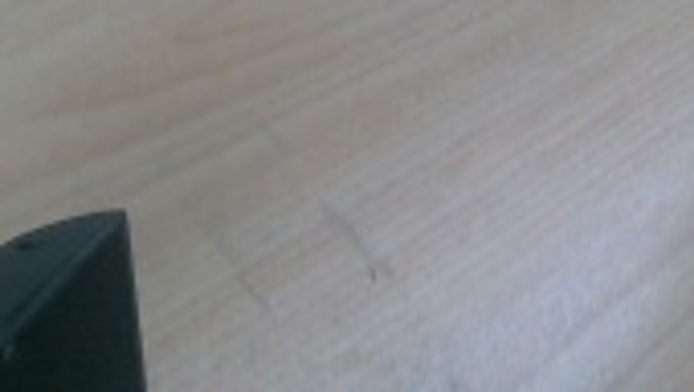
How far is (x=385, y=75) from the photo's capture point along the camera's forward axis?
0.189 meters

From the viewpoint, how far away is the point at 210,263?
0.171 meters

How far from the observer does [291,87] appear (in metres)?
0.190

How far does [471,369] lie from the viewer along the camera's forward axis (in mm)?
156

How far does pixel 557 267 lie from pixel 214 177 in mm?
70

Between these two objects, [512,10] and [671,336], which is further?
[512,10]

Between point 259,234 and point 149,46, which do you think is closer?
point 259,234

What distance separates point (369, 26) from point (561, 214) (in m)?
0.061

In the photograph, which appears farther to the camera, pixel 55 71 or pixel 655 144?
pixel 55 71

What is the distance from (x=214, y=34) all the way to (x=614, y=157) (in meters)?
0.090

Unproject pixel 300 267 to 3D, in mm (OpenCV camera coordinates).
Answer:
(-8, 13, 169)

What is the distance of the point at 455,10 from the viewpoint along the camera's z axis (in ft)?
0.644

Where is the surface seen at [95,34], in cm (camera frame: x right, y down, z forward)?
(-5.5, -3.6, 20.1)

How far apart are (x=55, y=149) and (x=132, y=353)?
10.3cm

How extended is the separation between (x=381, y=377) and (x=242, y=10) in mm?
91

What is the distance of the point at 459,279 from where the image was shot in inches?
6.48

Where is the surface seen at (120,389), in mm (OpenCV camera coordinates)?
(-22, 19, 91)

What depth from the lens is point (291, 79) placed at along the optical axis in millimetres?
191

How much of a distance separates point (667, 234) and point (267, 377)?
79 millimetres

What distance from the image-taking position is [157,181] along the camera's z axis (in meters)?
0.181

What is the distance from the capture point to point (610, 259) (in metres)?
0.164
